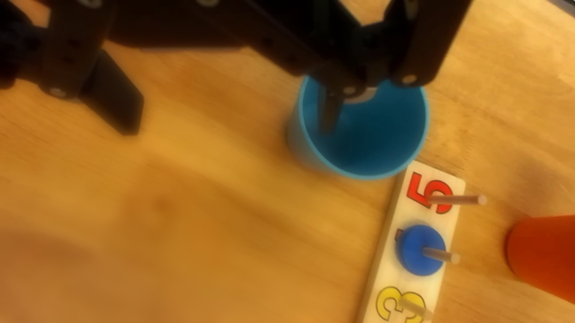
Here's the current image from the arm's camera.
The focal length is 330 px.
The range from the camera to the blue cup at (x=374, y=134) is 23.5 cm.
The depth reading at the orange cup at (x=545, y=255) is 24.9 cm.
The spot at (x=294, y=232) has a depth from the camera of 25.1 cm.
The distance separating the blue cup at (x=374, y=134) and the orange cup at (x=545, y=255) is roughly 16.1 cm.
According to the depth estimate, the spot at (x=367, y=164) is 22.3 cm from the camera.
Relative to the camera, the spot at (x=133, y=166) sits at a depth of 23.3 cm.
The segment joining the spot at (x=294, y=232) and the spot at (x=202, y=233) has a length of 6.8 cm.
